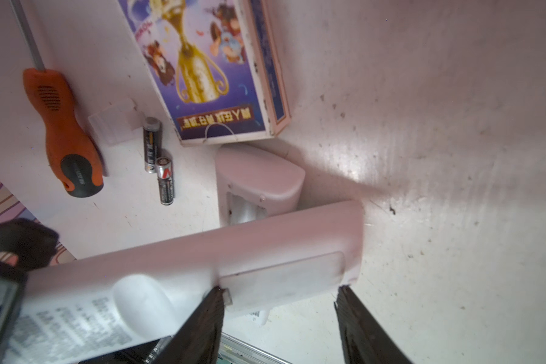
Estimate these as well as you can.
Is the white remote control near [195, 251] inside 100 mm of the manipulator's finger tips?
A: Yes
B: No
Answer: A
If the hand keeps moving straight where it points, how far until the fingertips are level with the orange-handled screwdriver near [63, 125]?
A: 100 mm
B: 162 mm
Answer: A
The gripper needs to line up with the battery cover near [284, 276]; what side-to-side move does that take?
Answer: 3 mm right
What planar move lines the claw up with the orange-handled screwdriver near [63, 125], no forward motion?
A: 166 mm left and 53 mm down
B: 166 mm right and 53 mm down
C: 166 mm right and 53 mm up
D: 166 mm left and 53 mm up
Answer: D
The battery cover near [284, 276] is how far from the camera?
A: 94 mm
B: 530 mm
C: 168 mm
D: 298 mm
Answer: A
